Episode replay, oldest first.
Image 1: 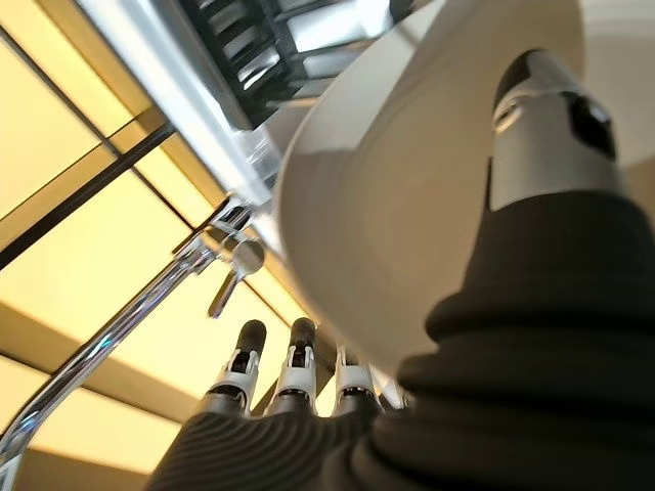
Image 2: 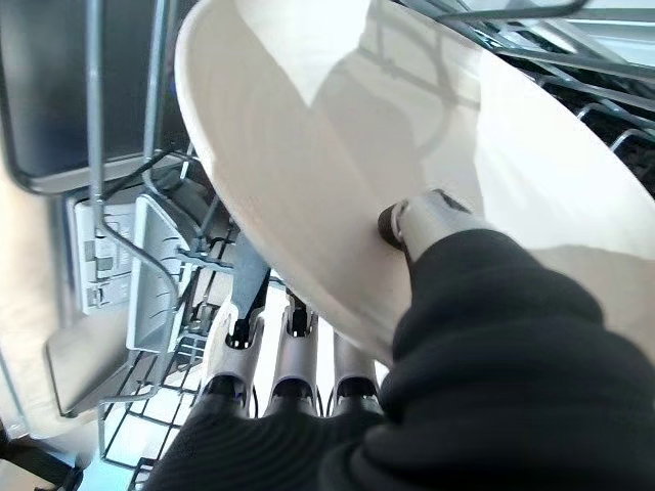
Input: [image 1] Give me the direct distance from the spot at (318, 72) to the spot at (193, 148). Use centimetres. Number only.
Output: 18.9
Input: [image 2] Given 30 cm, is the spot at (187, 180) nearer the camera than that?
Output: Yep.
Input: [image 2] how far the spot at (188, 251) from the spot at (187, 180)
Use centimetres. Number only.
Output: 5.5
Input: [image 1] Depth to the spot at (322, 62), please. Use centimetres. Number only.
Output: 29.6
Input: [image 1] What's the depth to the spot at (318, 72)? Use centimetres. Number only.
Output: 30.4
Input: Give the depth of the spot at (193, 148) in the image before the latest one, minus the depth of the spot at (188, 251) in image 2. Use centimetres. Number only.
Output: 19.3
